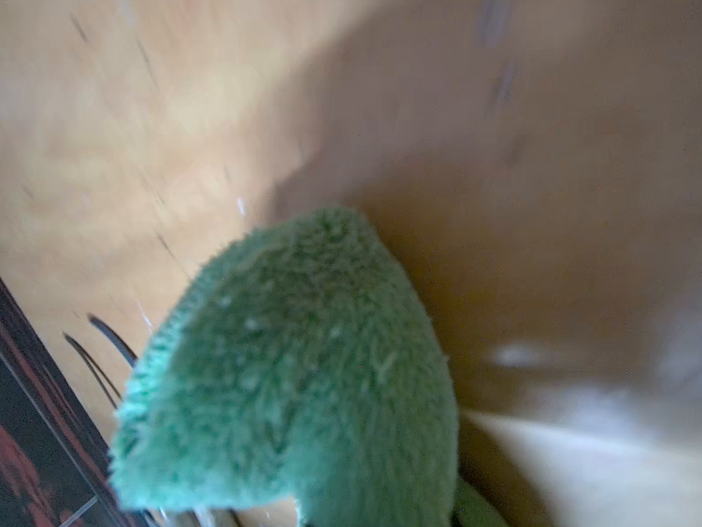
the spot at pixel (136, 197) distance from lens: 16.3 centimetres
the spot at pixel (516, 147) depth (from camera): 6.1 centimetres
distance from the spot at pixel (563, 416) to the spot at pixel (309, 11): 11.6 centimetres
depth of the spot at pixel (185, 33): 10.2 centimetres
